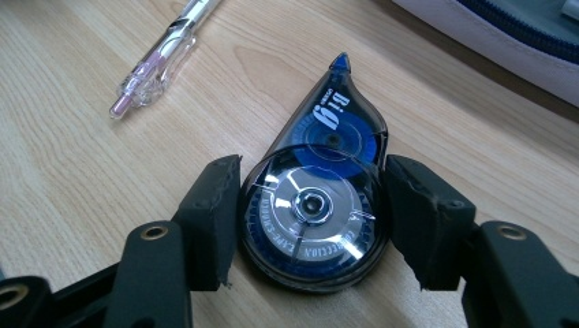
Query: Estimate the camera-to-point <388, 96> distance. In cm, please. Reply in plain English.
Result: 13.8 cm, roughly.
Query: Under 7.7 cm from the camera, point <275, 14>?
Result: No.
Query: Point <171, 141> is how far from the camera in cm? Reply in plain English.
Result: 12.6 cm or so.
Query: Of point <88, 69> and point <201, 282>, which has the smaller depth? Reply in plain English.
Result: Point <201, 282> is closer to the camera.
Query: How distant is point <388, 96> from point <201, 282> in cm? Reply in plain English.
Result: approx 11.2 cm
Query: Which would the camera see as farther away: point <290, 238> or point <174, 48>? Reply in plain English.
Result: I think point <174, 48>.
